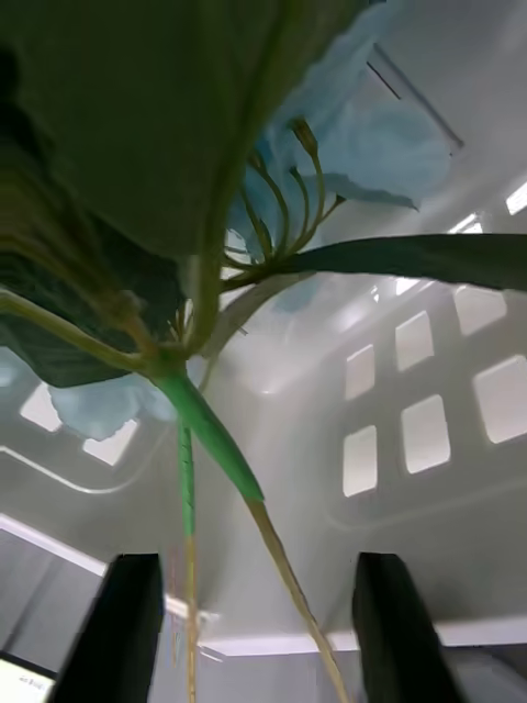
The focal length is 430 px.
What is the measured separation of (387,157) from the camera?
0.403 feet

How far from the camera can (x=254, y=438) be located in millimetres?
207

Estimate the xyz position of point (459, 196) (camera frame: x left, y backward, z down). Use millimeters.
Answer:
(-64, -138, -50)

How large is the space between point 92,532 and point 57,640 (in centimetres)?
142.8

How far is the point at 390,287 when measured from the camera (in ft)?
0.550

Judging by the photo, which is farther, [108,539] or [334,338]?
[334,338]

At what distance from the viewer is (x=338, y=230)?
0.497ft

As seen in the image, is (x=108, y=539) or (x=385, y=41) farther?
(x=108, y=539)

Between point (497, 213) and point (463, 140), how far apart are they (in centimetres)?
2.7

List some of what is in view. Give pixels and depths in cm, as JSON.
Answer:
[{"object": "blue flower", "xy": [363, 132], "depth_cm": 11.7}]

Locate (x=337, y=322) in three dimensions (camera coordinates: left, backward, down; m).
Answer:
(-0.033, -0.185, -0.013)

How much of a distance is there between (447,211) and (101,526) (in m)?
0.160

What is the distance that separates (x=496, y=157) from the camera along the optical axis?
0.422 ft

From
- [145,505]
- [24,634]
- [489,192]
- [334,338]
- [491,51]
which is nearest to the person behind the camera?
[491,51]

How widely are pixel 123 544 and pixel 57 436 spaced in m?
0.045

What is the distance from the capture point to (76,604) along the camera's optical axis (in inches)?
52.79

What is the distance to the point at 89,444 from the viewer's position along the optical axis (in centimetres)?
16.0

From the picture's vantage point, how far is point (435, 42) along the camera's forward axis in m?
0.114
